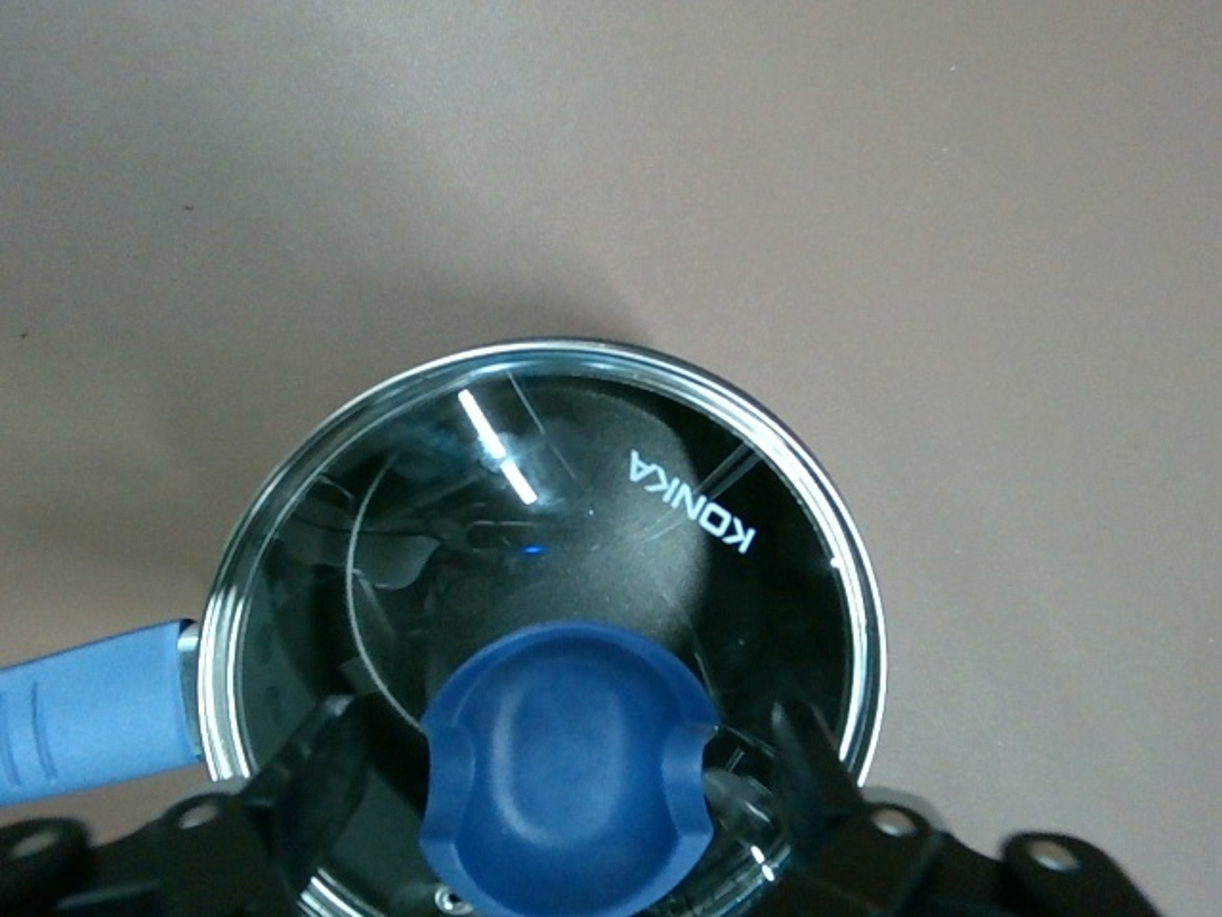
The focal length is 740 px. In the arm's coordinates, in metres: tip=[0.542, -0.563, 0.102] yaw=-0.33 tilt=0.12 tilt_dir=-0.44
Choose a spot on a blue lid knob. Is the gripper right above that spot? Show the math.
Blue lid knob: at (571, 767)
Where the gripper would land: (570, 746)
Gap right in the image ≈ -0.001 m
Gap up in the image ≈ 0.008 m (measured in the arm's xy plane; from this camera angle, the point appears below the landing spot)
Image right, in the arm's axes = (cos(yaw), sin(yaw)) = (cos(-0.33), sin(-0.33)) = (0.946, -0.324)
Image up, in the arm's axes = (-sin(yaw), cos(yaw)) = (0.324, 0.946)
Move = gap right × image right + gap up × image up = -0.001 × (0.946, -0.324) + 0.008 × (0.324, 0.946) = (0.002, 0.008) m
New position = tip + move = (0.542, -0.563) + (0.002, 0.008) = (0.544, -0.555) m
Length of the move = √(0.002² + 0.008²) = 0.008 m
Lined up (within 0.02 m)? 0.008 < 0.02, so yes
